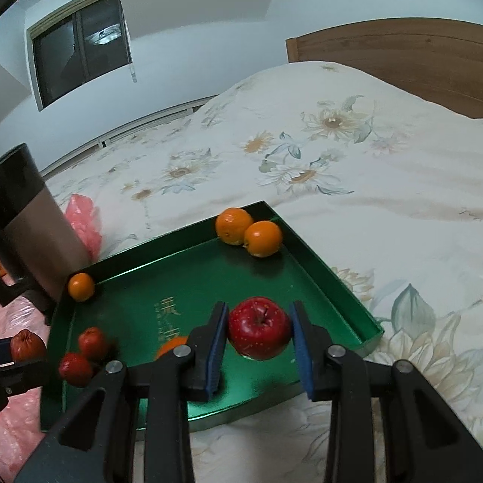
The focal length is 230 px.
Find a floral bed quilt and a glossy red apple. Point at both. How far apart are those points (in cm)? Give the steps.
Floral bed quilt: pixel (396, 184), depth ≈ 29.7 cm
Glossy red apple: pixel (258, 328), depth ≈ 9.6 cm
Gap in the image plane ≈ 24.8 cm
Depth gap = 29.7 - 9.6 = 20.1 cm
Total distance = √(gap in the image plane² + depth gap²) = √(24.8² + 20.1²) = 31.9 cm
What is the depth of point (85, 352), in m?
0.151
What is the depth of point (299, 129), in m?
0.474
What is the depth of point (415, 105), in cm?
38.8
